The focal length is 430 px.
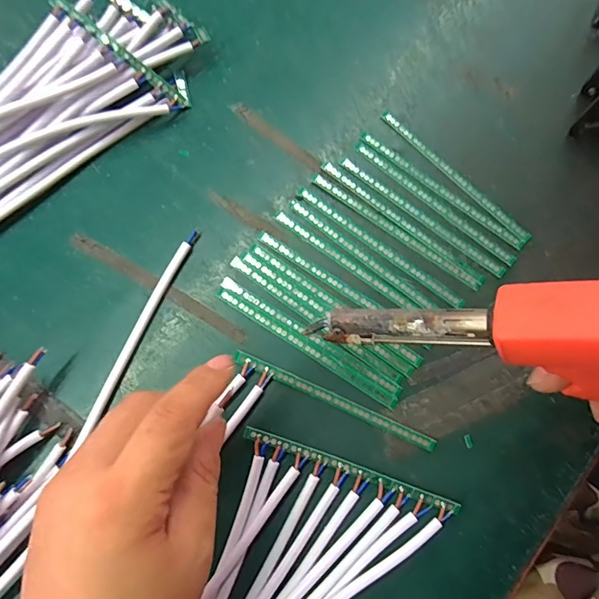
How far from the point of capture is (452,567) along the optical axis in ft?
0.838

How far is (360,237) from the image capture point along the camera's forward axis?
0.970 ft

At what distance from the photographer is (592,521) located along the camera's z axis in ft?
1.208

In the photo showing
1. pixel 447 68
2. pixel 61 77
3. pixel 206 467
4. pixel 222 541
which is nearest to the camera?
pixel 206 467

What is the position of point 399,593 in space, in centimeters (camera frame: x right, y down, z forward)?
(5.9, 17.3, 25.5)

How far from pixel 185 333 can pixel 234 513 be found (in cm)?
11.4

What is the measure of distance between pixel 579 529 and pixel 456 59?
383 mm

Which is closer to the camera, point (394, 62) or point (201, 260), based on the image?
point (201, 260)

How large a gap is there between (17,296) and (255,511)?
0.693 ft

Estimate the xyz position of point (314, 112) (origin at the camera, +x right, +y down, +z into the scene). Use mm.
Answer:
(11, -139, 321)

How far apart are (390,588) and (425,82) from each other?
343 millimetres

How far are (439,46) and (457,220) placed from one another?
0.142 m

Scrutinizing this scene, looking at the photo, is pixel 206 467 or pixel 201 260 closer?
pixel 206 467

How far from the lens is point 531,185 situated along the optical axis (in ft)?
1.015

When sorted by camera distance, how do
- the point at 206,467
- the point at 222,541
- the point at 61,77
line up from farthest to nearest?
the point at 61,77 > the point at 222,541 > the point at 206,467

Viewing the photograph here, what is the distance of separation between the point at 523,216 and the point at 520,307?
0.538 feet

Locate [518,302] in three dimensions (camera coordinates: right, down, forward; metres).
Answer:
(0.085, 0.001, 0.168)

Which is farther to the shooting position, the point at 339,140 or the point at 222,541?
the point at 339,140

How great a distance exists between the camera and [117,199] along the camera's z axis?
30.6 centimetres

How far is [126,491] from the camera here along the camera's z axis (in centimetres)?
15.4

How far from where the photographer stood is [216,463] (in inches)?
8.08

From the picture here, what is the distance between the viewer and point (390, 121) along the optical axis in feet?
1.035

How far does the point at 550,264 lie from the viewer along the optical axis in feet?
0.958
